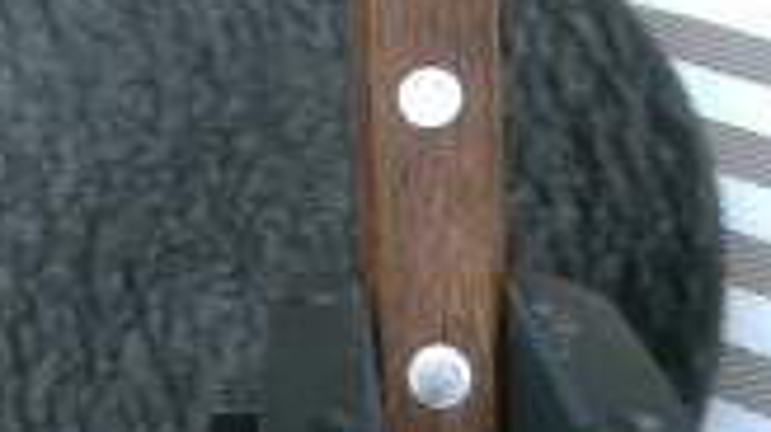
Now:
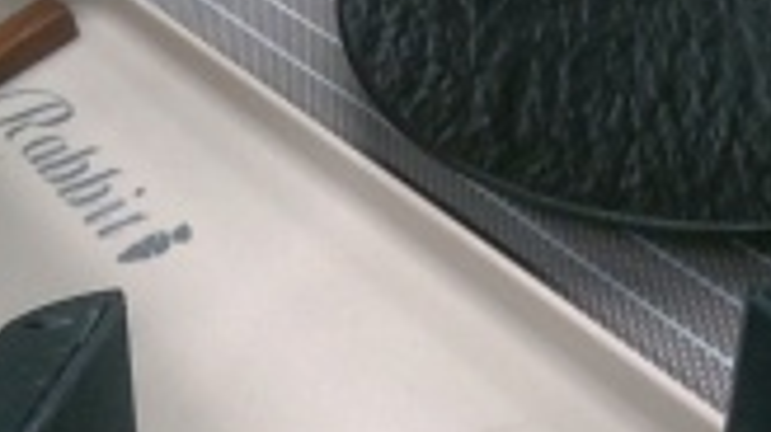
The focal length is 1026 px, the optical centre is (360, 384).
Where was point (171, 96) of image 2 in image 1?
out of view
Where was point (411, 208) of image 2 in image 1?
out of view
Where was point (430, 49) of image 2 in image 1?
out of view
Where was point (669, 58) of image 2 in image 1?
out of view
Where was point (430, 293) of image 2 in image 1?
out of view
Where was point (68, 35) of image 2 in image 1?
out of view
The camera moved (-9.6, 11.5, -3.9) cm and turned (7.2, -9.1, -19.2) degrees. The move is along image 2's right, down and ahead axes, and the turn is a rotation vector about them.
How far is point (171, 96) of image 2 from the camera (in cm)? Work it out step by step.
Match in image 1: out of view, so can't triangulate
Depth by eye ≈ 29.4 cm
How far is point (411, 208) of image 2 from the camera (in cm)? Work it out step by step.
Match in image 1: out of view, so can't triangulate
Depth by eye ≈ 23.2 cm
